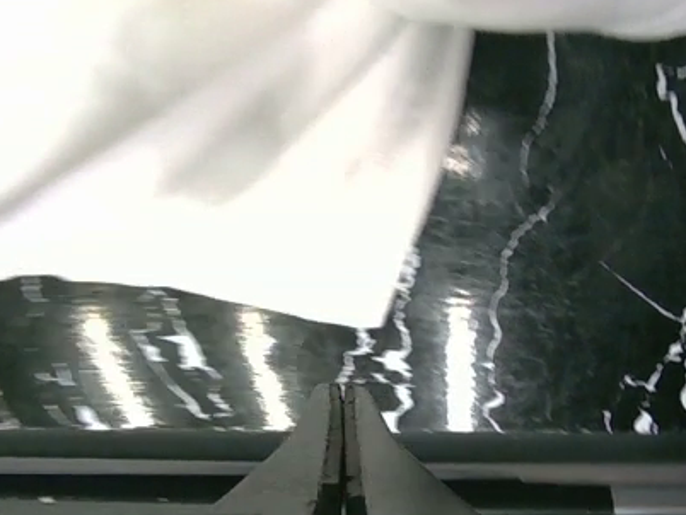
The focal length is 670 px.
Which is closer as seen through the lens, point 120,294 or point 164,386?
point 120,294

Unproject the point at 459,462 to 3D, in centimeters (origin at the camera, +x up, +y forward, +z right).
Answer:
(-7.3, 23.0, 4.1)

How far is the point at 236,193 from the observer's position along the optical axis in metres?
0.174

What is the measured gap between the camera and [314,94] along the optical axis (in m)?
0.157

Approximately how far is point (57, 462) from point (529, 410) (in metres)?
0.180

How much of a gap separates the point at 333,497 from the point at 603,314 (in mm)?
127

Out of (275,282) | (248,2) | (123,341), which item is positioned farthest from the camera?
(123,341)

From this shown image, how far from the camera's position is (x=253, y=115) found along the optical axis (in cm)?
16.2

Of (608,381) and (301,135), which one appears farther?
(608,381)

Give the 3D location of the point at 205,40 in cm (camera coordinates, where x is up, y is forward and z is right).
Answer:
(4.7, 15.1, -3.0)

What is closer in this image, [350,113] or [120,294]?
[350,113]

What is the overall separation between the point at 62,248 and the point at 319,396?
0.316 feet

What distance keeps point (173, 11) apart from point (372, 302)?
0.091 meters

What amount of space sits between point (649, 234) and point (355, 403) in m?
0.091

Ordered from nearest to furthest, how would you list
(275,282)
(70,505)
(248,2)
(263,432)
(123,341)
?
(248,2), (275,282), (123,341), (263,432), (70,505)

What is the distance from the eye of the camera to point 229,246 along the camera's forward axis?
0.184 metres

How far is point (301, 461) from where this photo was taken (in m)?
0.098

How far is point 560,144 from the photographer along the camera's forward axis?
6.22 inches

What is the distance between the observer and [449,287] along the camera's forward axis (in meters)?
0.186

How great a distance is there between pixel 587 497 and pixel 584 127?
0.481 ft

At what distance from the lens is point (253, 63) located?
0.506ft

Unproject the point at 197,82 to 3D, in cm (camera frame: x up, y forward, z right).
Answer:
(4.0, 15.8, -3.4)

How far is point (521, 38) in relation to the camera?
0.478ft
